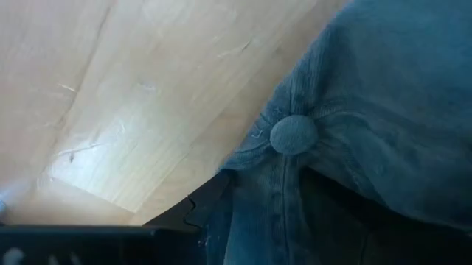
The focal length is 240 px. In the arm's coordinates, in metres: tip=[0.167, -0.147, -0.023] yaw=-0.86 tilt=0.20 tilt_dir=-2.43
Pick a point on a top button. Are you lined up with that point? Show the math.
Top button: at (293, 132)
Going straight down, the gripper lands at: (260, 176)
Gap right in the picture ~ 0.011 m
Gap up in the picture ~ 0.028 m
Picture right, in the arm's axes = (cos(yaw), sin(yaw)) = (cos(-0.86), sin(-0.86)) = (0.652, -0.758)
Picture up, in the arm's axes = (-sin(yaw), cos(yaw)) = (0.758, 0.652)
Move = gap right * picture right + gap up * picture up = 0.011 * (0.652, -0.758) + 0.028 * (0.758, 0.652) = (0.028, 0.010) m
New position = tip + move = (0.167, -0.147) + (0.028, 0.010) = (0.195, -0.137) m
Distance to move = sqrt(0.028**2 + 0.010**2) = 0.030 m
Lined up (within 0.02 m)? 0.030 >= 0.02, so no
